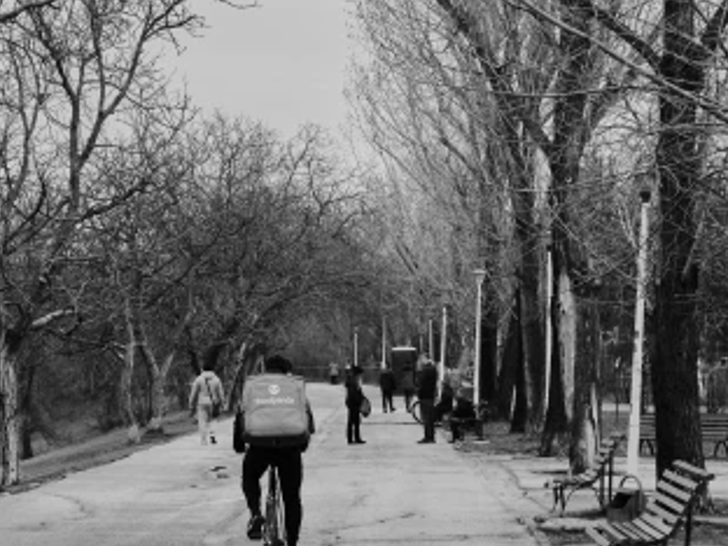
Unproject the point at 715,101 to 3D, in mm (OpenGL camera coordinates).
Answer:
(2765, 1353, -14516)

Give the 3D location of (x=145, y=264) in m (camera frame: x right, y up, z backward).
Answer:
(-4.65, 0.17, -38.56)

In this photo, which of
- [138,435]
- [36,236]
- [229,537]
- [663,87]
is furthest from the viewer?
[138,435]

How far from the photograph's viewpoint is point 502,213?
117 feet

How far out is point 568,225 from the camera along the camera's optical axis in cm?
2530

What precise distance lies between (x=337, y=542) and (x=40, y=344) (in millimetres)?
28164

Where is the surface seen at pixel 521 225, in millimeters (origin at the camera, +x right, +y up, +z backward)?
(2709, 824, -31557)

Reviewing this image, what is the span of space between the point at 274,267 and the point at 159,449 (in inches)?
852

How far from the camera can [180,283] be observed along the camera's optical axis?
41247 millimetres

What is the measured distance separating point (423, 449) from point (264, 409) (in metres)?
24.2

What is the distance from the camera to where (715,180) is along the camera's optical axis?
18.3 m

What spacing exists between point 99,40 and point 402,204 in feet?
122

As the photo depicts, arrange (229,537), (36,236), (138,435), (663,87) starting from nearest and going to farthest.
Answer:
(663,87) → (229,537) → (36,236) → (138,435)

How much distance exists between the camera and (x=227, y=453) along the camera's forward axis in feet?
114

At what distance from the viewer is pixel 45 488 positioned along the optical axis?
26395mm

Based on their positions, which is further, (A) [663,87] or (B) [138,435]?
(B) [138,435]

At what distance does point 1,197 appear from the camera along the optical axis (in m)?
29.1

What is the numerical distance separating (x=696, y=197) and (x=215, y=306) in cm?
3979

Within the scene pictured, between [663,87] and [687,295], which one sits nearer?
[663,87]

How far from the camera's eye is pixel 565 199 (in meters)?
24.0

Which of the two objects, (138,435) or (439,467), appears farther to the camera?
(138,435)

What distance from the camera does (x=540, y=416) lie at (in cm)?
4174

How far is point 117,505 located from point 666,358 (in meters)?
7.87
